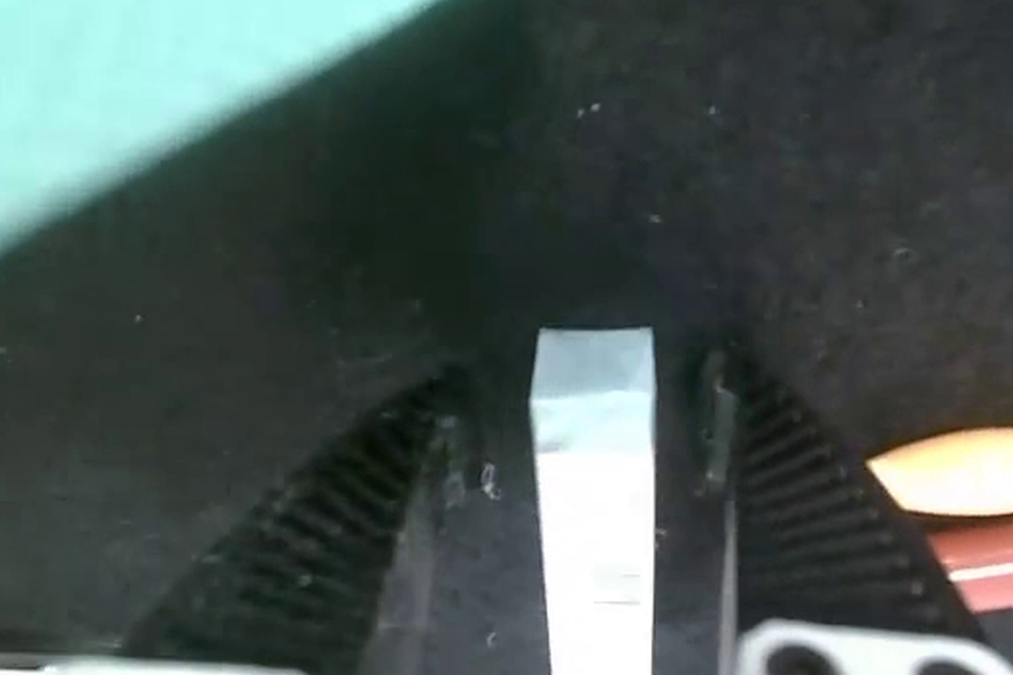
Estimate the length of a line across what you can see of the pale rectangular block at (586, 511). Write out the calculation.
Physical span ≈ 1.5 cm
Endpoints: (540, 511), (654, 511)
Apparent span = 654 − 540 = 114 px
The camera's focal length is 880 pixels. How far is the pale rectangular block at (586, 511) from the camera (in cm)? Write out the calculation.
Depth = focal length × physical span ÷ apparent span = 880 × 1.5 ÷ 114 = 11.6 cm
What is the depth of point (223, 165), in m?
0.11
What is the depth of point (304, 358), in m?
0.13
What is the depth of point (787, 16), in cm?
9.8
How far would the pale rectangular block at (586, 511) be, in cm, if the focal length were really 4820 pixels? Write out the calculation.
Depth = focal length × physical span ÷ apparent span = 4820 × 1.5 ÷ 114 = 63.4 cm
